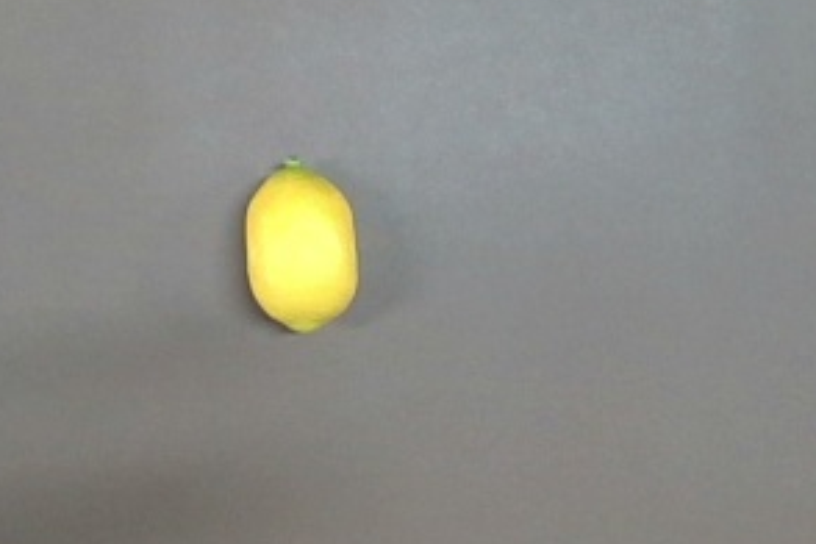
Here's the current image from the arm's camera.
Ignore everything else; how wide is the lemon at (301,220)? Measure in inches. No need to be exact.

2 in, roughly.

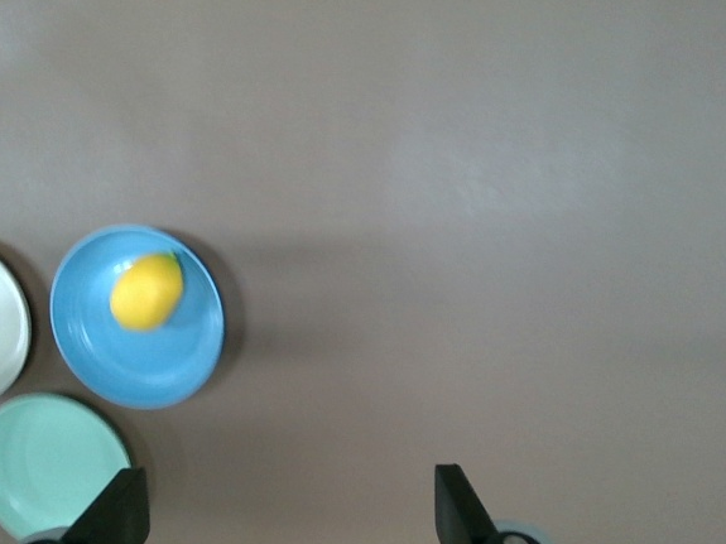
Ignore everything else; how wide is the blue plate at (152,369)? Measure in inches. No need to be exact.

8 in, roughly.

